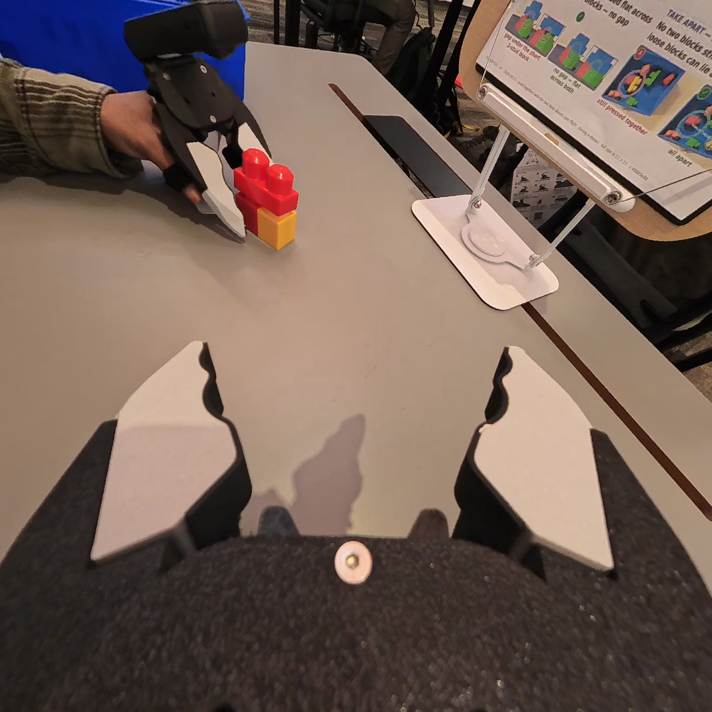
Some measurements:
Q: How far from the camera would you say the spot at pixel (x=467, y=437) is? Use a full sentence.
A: From the viewpoint of this photo, the spot at pixel (x=467, y=437) is 30.0 centimetres away.
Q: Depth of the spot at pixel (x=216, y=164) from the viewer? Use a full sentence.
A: Looking through the camera, the spot at pixel (x=216, y=164) is about 30.5 centimetres away.
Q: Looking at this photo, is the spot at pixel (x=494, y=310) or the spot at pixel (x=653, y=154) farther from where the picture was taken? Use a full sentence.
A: Of the pair the spot at pixel (x=494, y=310) and the spot at pixel (x=653, y=154), the one farther out is the spot at pixel (x=494, y=310).
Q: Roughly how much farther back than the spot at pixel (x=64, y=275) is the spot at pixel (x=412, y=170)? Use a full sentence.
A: The spot at pixel (x=412, y=170) sits deeper in the scene than the spot at pixel (x=64, y=275), by 25.2 centimetres.
